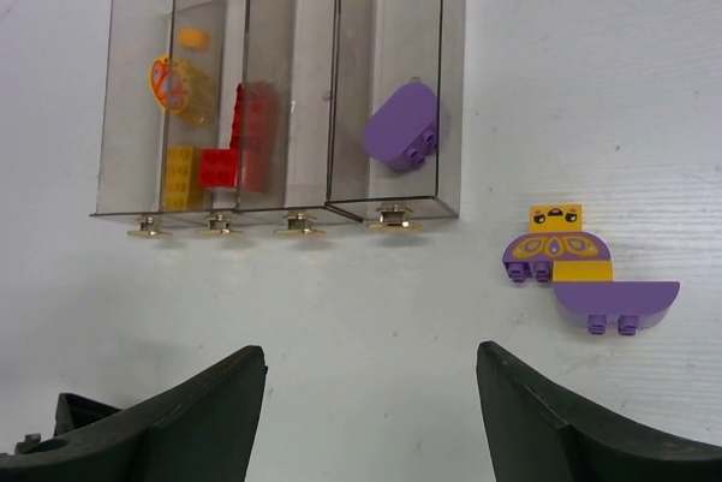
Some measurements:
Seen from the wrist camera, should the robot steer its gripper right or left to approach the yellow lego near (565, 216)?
right
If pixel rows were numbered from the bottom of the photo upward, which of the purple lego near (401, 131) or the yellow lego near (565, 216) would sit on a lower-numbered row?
the yellow lego
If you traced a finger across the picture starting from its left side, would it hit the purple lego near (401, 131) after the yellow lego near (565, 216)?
no
